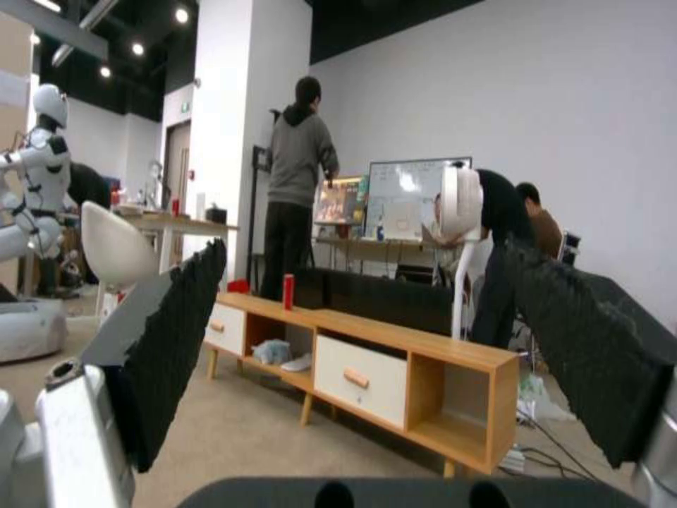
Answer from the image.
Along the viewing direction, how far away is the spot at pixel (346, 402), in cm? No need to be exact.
135 centimetres or so.

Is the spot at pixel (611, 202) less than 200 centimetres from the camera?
No.

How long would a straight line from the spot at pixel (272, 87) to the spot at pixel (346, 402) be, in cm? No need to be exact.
I'd say 350 centimetres.

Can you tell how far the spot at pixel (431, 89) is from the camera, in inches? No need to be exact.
That's 178 inches.

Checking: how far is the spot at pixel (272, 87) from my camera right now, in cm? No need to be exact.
About 415 centimetres from the camera.

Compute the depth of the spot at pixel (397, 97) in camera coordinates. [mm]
About 4815 millimetres.

